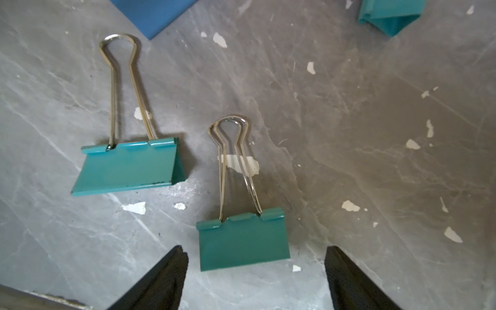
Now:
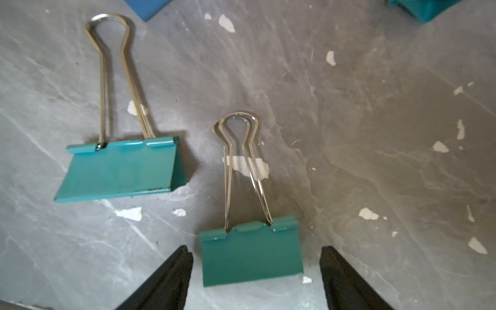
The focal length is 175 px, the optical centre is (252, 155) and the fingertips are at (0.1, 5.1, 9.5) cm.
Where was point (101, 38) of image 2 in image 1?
[112, 54]
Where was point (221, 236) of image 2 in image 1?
[217, 225]
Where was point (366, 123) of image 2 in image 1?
[345, 123]
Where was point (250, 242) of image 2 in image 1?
[242, 230]
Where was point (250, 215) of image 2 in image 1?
[243, 207]
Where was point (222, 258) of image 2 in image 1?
[217, 245]
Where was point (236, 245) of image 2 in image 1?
[230, 233]
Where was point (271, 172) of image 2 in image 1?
[261, 169]
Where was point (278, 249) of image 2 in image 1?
[267, 237]
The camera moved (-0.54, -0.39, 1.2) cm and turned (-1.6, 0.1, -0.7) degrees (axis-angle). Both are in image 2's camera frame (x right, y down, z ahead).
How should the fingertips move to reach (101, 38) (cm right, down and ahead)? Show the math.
In image 1: (112, 54)
Lens distortion: small
Corrected for the turn = (112, 54) rotated by (1.6, -0.1, 0.7) degrees = (110, 45)
Disparity in x = 110 - 101 = 9 px, too small to triangulate
Depth by eye: about 8.3 cm
Right of the camera: about -7.2 cm
Down from the camera: about -5.2 cm
Offset = (right, down, depth) - fingertips = (-7.2, -5.2, 8.3) - (0.1, 5.1, 9.5) = (-7.3, -10.3, -1.2) cm
If I closed now, would that point be between the fingertips? no
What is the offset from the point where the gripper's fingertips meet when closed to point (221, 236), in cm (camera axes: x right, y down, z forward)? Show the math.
In image 1: (217, 225)
Lens distortion: small
Corrected for the turn = (217, 225) rotated by (1.6, -0.1, 0.7) degrees = (216, 219)
Disparity in y = 219 - 236 = -17 px
Pixels from centre = 219 - 155 = 64 px
Depth = (focal length * move down - pixels from centre * move ahead) / disparity = (175 * (-0.39) - 64 * 1.2) / (-17) = (-68.25 - 76.8) / (-17) = -145.05 / (-17) = 8.5 cm
Right of the camera: about -1.5 cm
Down from the camera: about 3.7 cm
Offset = (right, down, depth) - fingertips = (-1.5, 3.7, 8.5) - (0.1, 5.1, 9.5) = (-1.6, -1.4, -1.0) cm
If I closed now, would that point be between the fingertips? maybe
